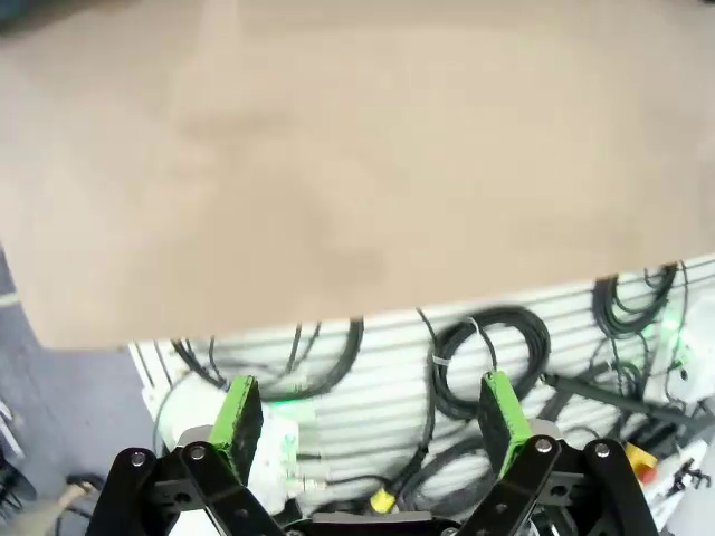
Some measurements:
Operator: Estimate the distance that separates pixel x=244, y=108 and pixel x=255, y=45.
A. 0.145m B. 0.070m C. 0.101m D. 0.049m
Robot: D
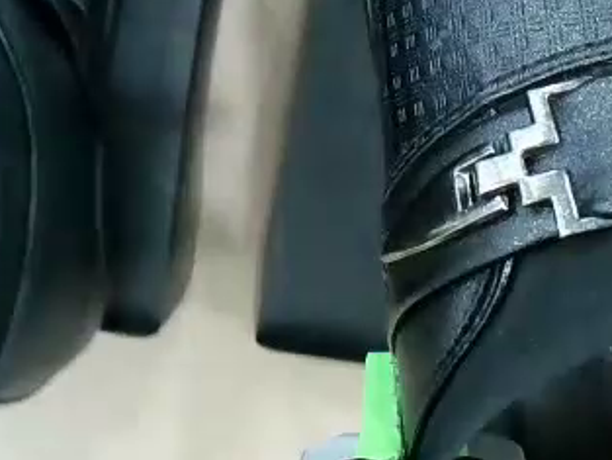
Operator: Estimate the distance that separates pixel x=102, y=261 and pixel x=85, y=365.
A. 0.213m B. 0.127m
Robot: B
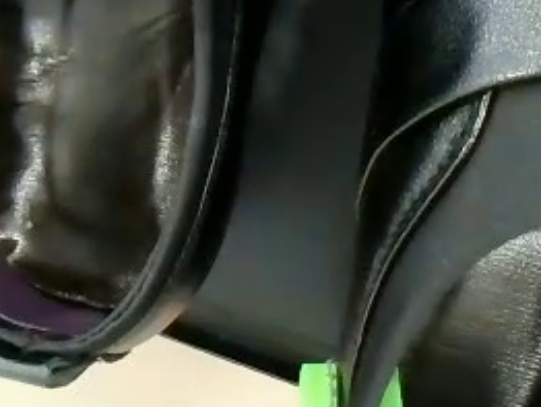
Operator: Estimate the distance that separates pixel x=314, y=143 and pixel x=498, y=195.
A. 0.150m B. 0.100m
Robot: B
